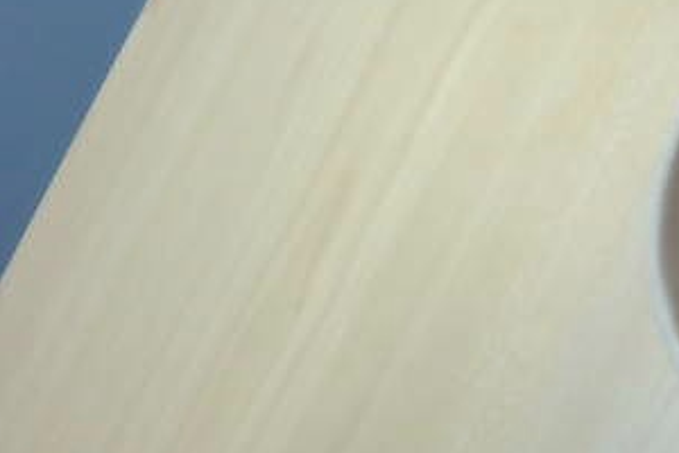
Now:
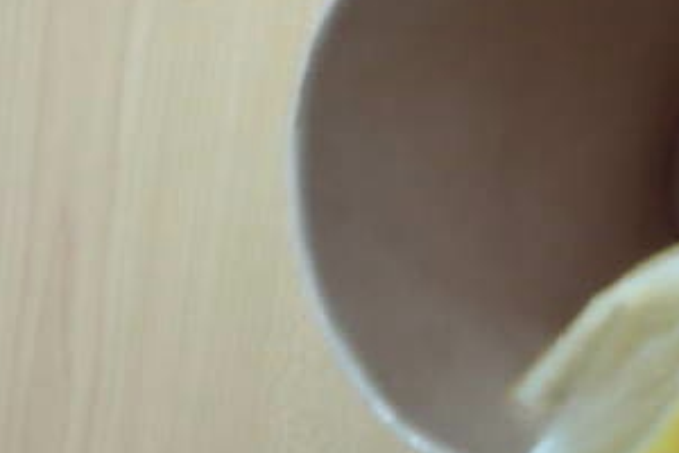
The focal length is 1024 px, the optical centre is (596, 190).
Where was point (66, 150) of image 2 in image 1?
[369, 121]
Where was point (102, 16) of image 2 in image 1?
[442, 22]
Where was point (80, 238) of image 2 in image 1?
[353, 196]
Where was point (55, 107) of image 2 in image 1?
[373, 83]
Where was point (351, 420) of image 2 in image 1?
[540, 422]
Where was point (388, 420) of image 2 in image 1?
out of view
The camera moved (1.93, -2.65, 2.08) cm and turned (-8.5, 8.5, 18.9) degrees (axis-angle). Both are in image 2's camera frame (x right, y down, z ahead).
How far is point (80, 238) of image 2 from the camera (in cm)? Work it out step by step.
Match in image 1: (353, 196)
Lens distortion: small
With the camera's turn undone = (353, 196) rotated by (8.5, -8.5, -18.9) degrees = (177, 151)
Parallax in x = 177 - 80 = 97 px
Pixels from centre = 177 - 596 = -419 px
Depth = (focal length · move right - pixels from centre · move ahead) / parallax = (1024 · 1.93 - (-419) · 2.08) / 97 = (1976.32 - (-871.52)) / 97 = 2847.84 / 97 = 29.4 cm
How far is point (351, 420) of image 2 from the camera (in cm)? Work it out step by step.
Match in image 1: (540, 422)
Lens distortion: small
With the camera's turn undone = (540, 422) rotated by (8.5, -8.5, -18.9) degrees = (444, 301)
Parallax in y = 301 - 420 = -119 px
Pixels from centre = 301 - 190 = 111 px
Depth = (focal length · move down - pixels from centre · move ahead) / parallax = (1024 · (-2.65) - 111 · 2.08) / (-119) = (-2713.6 - 230.88) / (-119) = -2944.48 / (-119) = 24.7 cm
